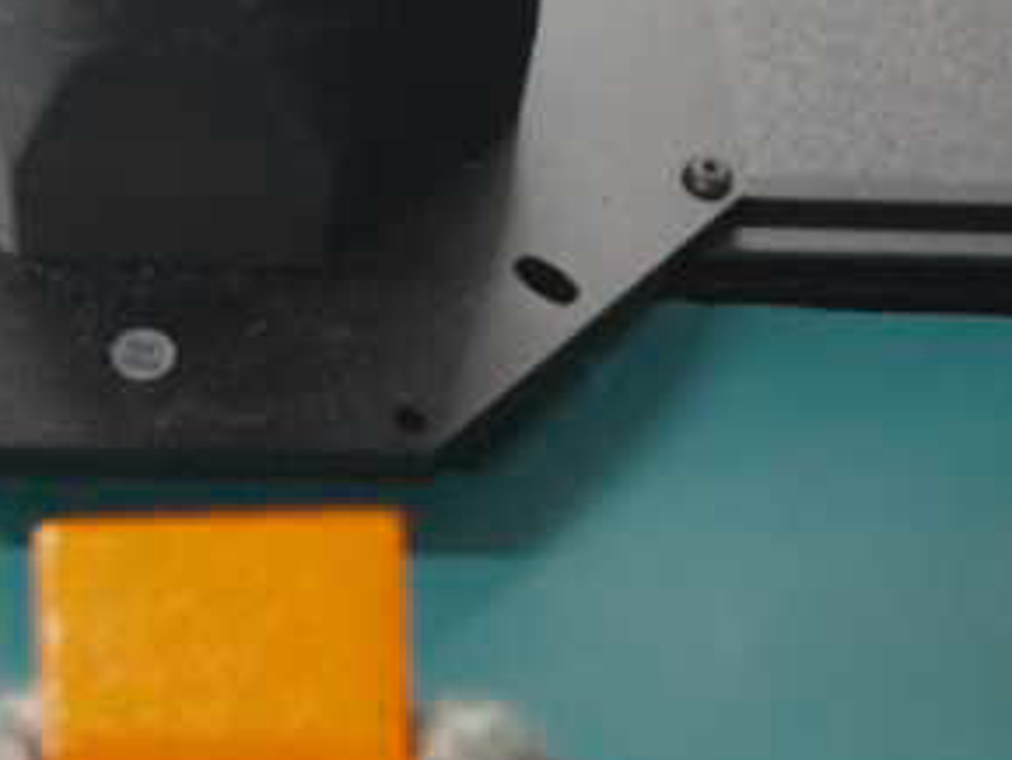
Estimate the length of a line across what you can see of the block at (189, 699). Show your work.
Actual span ≈ 2.5 cm
Edges: (45, 705), (412, 690)
Span in the image = √((412 − 45)² + (705 − 690)²) = 367 px
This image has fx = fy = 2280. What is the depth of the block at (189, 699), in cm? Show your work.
Depth = focal length × actual span ÷ span in the image = 2280 × 2.5 ÷ 367 = 15.5 cm
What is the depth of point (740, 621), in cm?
35.4
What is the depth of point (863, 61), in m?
0.425
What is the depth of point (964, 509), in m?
0.367
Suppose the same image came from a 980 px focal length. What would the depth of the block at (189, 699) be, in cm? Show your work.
Depth = focal length × actual span ÷ span in the image = 980 × 2.5 ÷ 367 = 6.7 cm
